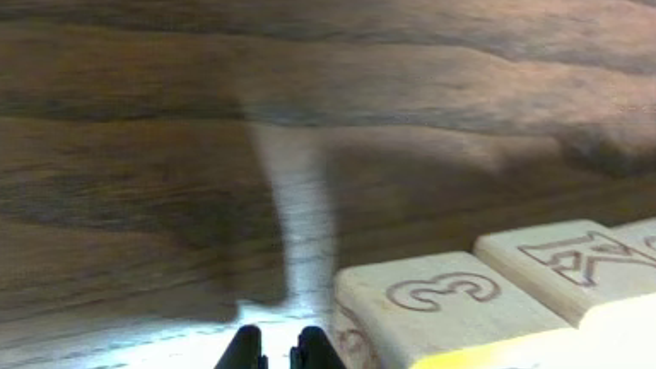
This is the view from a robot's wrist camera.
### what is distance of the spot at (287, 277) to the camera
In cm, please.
About 10.5 cm.

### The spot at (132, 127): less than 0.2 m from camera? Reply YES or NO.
YES.

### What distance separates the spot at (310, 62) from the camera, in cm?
About 9.4 cm.

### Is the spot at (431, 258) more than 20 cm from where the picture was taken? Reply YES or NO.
NO.

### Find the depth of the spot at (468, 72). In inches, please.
About 4.2 in.

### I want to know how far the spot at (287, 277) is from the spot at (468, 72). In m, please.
About 0.051 m.

